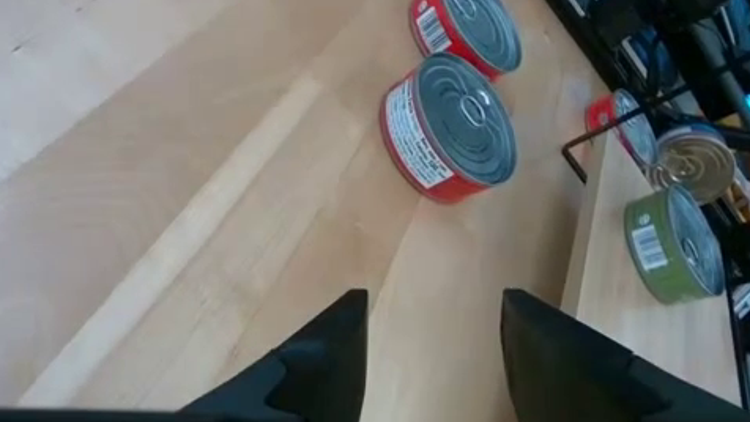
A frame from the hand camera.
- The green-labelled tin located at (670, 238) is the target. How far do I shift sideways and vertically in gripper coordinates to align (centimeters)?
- Right 17.5 centimeters, then down 7.3 centimeters
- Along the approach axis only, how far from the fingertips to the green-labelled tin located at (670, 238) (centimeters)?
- 22.1 centimeters
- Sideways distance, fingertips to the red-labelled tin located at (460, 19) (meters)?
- Right 0.034 meters
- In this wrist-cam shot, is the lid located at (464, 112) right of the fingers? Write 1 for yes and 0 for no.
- 1
